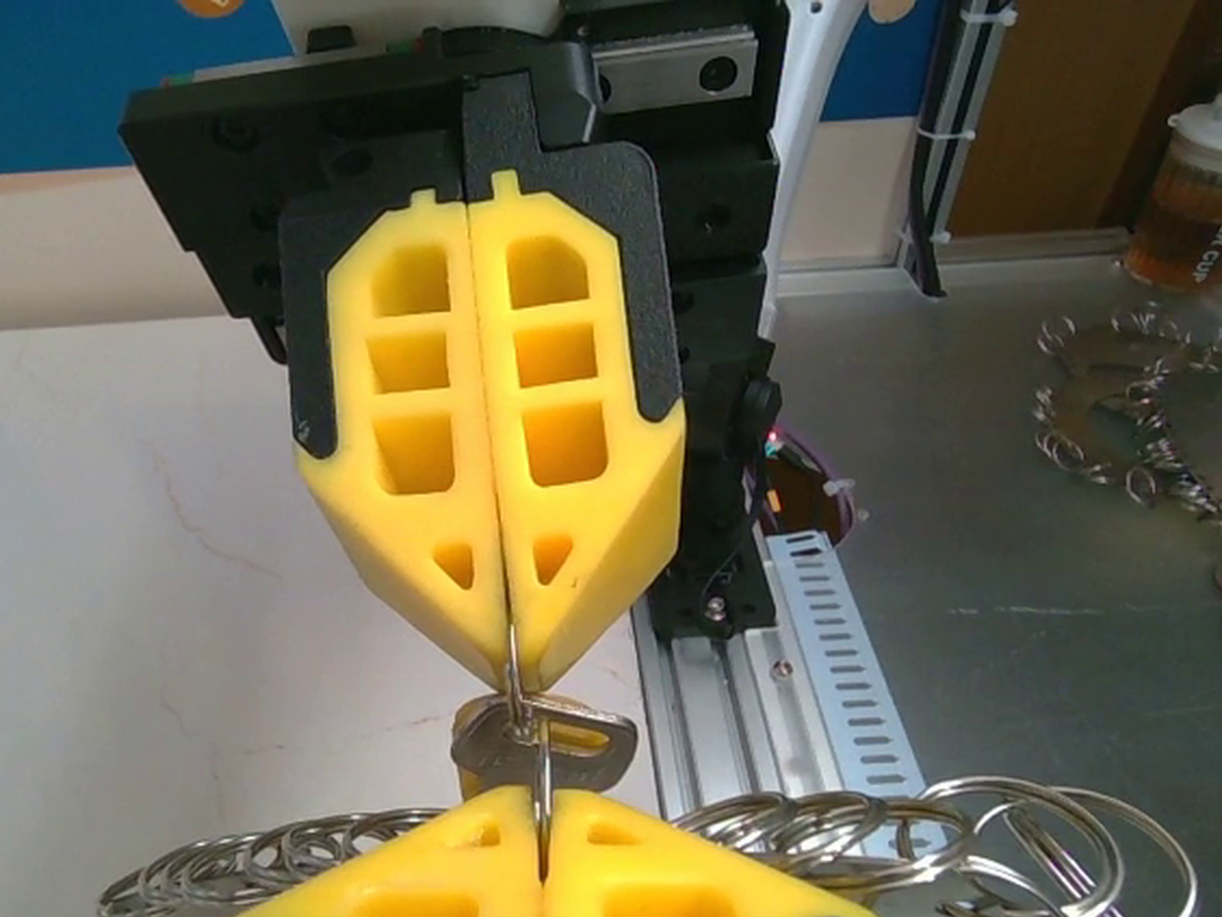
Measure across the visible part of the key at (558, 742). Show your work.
True span ≈ 2.4 cm
Edge pixels: (453, 742), (635, 742)
Apparent span = 635 - 453 = 182 px
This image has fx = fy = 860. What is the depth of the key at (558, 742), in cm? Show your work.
Distance from the camera = focal length × true span / apparent span = 860 × 2.4 / 182 = 11.3 cm
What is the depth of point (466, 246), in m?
0.113
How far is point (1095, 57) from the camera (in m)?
0.827
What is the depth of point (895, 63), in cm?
65.9
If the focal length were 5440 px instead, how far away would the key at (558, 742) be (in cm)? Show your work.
Distance from the camera = focal length × true span / apparent span = 5440 × 2.4 / 182 = 71.7 cm
